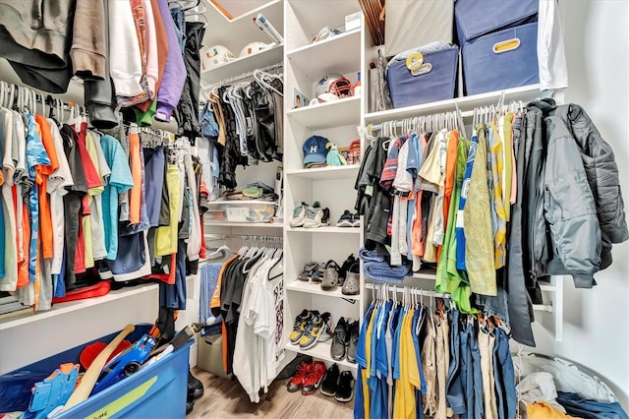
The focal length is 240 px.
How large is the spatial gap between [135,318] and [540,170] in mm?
2146

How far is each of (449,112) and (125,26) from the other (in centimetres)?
142

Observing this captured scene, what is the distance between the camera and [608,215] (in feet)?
2.66

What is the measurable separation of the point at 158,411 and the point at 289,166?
141 centimetres

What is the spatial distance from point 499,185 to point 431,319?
0.74 m

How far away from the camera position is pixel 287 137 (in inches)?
63.7

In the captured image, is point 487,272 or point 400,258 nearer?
point 487,272

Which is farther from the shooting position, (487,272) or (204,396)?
(204,396)

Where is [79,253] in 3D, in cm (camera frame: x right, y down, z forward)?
(-81, 15, 83)

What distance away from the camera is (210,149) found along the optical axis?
1.74 metres

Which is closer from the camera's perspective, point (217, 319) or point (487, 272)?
point (487, 272)

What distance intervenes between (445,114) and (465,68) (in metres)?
0.23

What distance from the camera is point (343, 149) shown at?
1798 mm

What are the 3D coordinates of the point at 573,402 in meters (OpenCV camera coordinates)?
(1.19, 0.89, 1.11)

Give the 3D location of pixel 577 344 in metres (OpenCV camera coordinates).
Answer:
(1.38, 0.71, 1.27)

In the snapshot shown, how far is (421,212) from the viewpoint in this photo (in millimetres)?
1133

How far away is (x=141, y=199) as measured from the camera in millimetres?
976

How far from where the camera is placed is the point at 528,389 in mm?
1193

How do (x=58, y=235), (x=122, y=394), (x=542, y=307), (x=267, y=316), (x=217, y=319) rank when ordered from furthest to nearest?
(x=217, y=319) → (x=267, y=316) → (x=542, y=307) → (x=122, y=394) → (x=58, y=235)

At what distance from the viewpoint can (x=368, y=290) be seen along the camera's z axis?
148 cm

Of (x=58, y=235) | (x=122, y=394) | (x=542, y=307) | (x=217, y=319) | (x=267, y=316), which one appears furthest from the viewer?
(x=217, y=319)

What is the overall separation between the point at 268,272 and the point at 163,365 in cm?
66

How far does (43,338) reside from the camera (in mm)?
1069
